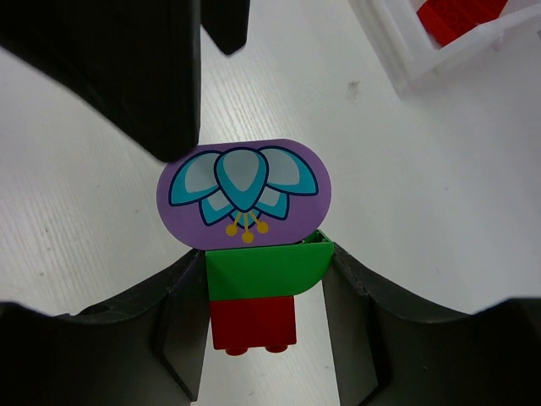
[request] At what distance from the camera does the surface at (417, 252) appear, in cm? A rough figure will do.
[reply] About 32 cm.
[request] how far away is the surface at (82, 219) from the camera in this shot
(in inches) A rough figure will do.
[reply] About 11 in.
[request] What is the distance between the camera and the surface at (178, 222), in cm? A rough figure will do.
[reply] About 12 cm.
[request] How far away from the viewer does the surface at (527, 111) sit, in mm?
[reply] About 374 mm.
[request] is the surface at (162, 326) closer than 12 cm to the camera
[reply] Yes.
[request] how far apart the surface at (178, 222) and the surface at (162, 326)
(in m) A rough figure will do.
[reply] About 0.05 m.
